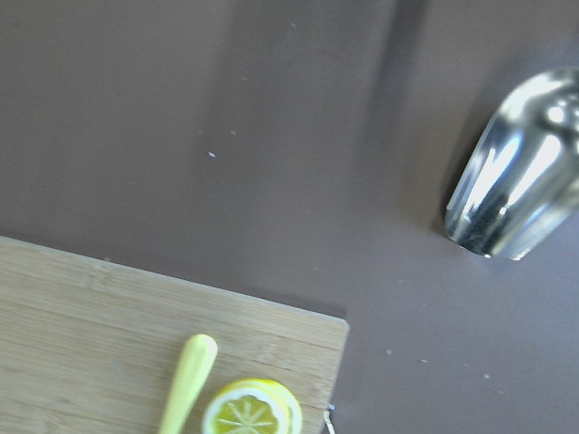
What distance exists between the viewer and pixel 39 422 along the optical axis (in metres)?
0.31

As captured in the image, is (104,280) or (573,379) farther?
(573,379)

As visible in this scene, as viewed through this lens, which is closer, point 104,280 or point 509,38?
point 104,280

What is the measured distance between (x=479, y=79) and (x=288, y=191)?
6.93 inches

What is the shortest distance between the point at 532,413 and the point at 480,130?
229mm

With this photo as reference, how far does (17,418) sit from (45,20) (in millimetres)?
292

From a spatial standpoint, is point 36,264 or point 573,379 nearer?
point 36,264

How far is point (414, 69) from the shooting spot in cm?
34.0

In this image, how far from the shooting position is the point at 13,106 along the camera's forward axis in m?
0.33

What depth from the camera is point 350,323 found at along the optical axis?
0.34 metres

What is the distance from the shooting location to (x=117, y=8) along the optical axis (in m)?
0.33

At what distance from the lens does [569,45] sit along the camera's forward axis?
1.135 feet

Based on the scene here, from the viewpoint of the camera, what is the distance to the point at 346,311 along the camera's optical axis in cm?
33.7

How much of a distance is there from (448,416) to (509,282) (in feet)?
0.38

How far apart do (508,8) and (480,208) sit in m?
0.16

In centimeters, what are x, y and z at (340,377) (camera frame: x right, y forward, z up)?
(4.0, 33.7, -12.4)

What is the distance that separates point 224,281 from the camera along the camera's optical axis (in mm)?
332

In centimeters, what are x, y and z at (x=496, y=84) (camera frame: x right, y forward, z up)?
(16.4, 34.3, 10.6)

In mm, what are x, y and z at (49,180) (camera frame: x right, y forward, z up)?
(-181, 327, 27)

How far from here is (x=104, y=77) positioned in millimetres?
329

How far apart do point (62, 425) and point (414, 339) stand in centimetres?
26.6
